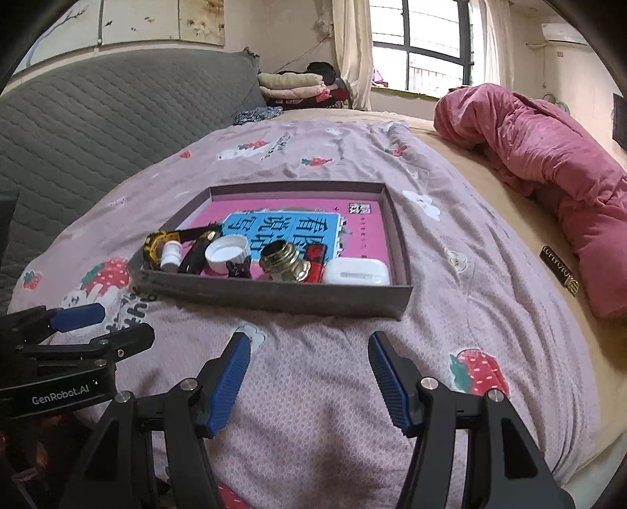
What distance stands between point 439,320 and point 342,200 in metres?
0.24

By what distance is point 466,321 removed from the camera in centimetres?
18.4

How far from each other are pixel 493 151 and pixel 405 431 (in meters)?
0.90

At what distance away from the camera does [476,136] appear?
2.108ft

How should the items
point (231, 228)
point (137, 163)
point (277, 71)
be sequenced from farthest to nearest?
point (277, 71)
point (137, 163)
point (231, 228)

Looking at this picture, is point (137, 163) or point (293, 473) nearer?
point (293, 473)

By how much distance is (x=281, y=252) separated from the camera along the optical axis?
19.6 centimetres

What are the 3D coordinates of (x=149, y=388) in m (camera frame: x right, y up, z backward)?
(-0.141, -0.111, -0.146)

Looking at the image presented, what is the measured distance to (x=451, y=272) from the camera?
242 mm

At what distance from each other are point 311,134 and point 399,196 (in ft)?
1.60

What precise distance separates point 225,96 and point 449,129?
1.20m

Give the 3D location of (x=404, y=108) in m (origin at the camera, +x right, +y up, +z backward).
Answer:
(1.059, 1.734, -2.296)

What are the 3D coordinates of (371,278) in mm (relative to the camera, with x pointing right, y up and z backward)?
(48, -19, -195)

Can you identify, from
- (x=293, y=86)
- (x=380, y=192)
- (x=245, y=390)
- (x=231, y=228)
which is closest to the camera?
(x=245, y=390)

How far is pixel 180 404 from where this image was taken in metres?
0.06

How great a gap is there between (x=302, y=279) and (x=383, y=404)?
0.12 meters

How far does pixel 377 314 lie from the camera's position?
19.2 cm

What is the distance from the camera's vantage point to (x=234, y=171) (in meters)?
0.52

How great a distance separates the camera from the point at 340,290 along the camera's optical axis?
180 mm

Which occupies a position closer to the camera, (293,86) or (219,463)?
(219,463)

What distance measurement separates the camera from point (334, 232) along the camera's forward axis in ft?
0.96

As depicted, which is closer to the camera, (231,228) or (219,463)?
(219,463)

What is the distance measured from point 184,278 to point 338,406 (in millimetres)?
172
